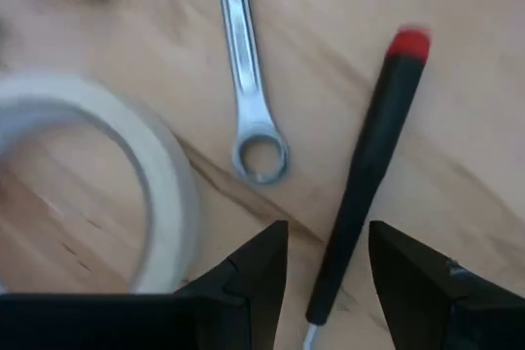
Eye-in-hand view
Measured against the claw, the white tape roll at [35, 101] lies left.
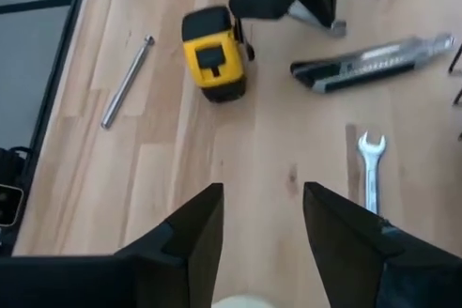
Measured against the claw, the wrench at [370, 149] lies right.
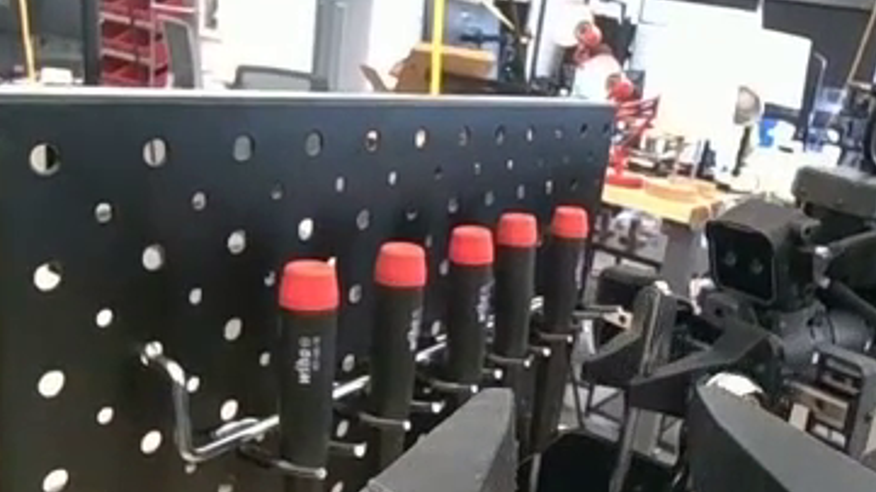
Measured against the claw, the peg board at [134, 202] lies left.
